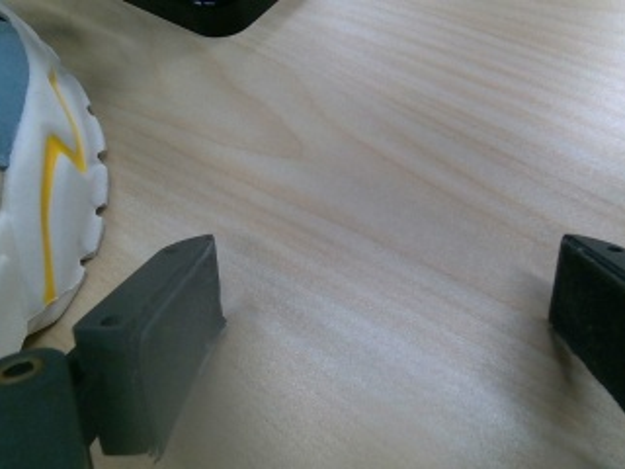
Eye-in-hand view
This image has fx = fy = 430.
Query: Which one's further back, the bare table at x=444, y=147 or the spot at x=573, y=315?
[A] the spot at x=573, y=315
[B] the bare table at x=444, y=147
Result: [B] the bare table at x=444, y=147
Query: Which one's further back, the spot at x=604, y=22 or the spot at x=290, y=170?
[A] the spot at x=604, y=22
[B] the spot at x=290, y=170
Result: [A] the spot at x=604, y=22
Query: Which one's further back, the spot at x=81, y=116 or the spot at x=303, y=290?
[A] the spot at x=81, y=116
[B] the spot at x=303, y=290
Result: [A] the spot at x=81, y=116
